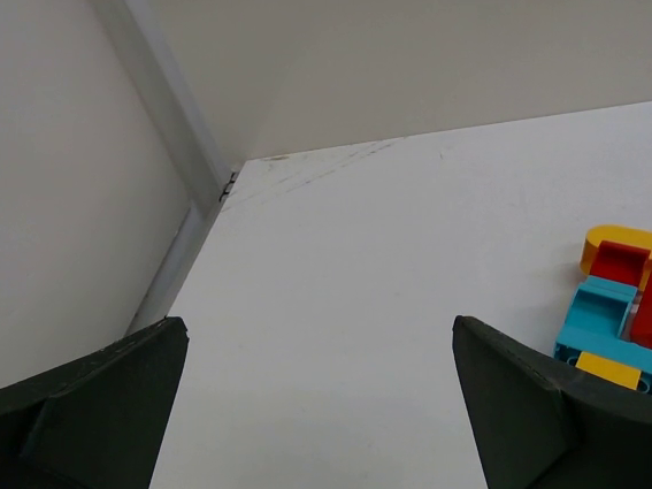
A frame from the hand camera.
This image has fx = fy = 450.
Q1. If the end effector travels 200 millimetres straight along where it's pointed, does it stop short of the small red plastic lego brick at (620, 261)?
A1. no

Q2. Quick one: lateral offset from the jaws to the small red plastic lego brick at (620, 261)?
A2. 0.213 metres to the right

